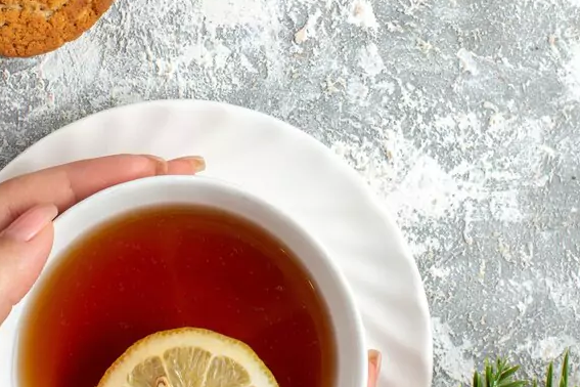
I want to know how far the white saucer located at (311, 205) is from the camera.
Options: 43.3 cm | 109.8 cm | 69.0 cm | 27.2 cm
43.3 cm
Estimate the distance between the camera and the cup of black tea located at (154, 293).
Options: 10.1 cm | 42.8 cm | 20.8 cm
42.8 cm
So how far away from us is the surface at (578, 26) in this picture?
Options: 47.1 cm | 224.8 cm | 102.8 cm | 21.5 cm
47.1 cm
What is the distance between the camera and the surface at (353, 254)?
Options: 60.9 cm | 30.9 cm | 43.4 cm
43.4 cm
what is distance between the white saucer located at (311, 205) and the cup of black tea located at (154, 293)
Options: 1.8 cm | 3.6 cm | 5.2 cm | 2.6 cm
5.2 cm
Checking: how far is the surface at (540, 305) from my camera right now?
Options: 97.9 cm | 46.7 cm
46.7 cm
